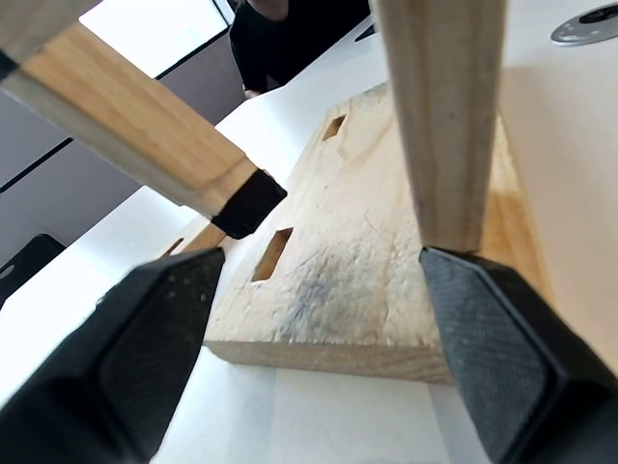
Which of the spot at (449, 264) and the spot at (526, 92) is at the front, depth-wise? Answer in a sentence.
From the camera's viewpoint, the closer of the spot at (449, 264) and the spot at (526, 92) is the spot at (449, 264).

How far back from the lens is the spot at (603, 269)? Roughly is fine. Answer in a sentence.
The depth of the spot at (603, 269) is 91 millimeters.

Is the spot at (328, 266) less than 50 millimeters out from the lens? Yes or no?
no

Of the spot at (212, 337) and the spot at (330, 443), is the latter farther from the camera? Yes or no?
no

